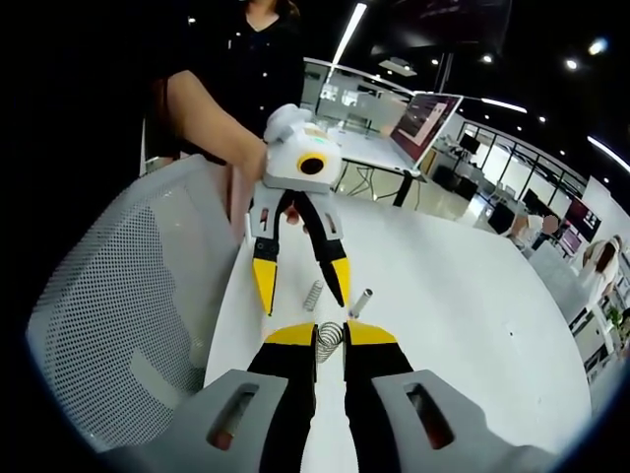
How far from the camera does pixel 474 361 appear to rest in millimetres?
243

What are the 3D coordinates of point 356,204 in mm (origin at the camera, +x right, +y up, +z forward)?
(97, 85, 590)

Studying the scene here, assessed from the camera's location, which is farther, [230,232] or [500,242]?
[500,242]

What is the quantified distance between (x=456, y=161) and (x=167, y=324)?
5.447m

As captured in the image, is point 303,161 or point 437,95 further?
point 437,95

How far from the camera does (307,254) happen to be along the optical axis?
373 mm

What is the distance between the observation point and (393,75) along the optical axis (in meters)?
3.971

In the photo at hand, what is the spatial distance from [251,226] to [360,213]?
0.404m

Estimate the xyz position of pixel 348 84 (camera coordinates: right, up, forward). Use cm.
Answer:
(63.7, 369.0, 416.8)

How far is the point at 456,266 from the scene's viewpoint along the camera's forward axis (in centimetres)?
46.4

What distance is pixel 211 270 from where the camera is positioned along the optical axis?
0.266 m

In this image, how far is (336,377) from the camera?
208 mm

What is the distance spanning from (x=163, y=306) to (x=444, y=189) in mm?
5199

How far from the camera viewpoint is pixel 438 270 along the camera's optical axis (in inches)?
17.03

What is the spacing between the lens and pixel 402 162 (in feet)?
1.694

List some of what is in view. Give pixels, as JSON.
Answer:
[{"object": "grey mesh chair", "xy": [109, 295]}]

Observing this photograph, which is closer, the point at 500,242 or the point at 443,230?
the point at 443,230

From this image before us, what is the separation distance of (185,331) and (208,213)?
16.6 cm
